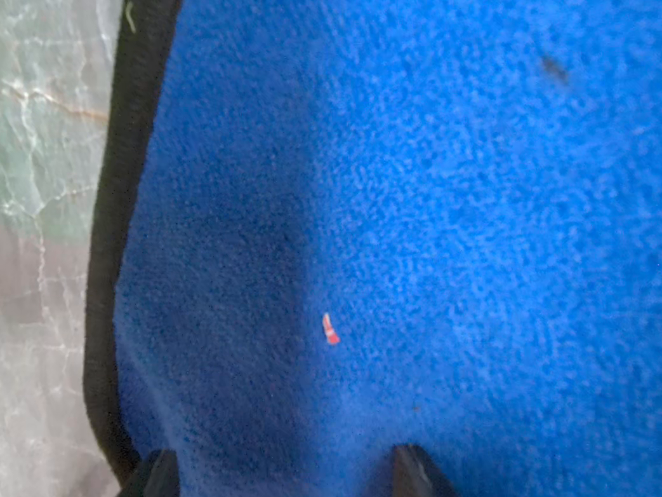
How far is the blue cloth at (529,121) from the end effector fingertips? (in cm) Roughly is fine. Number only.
8
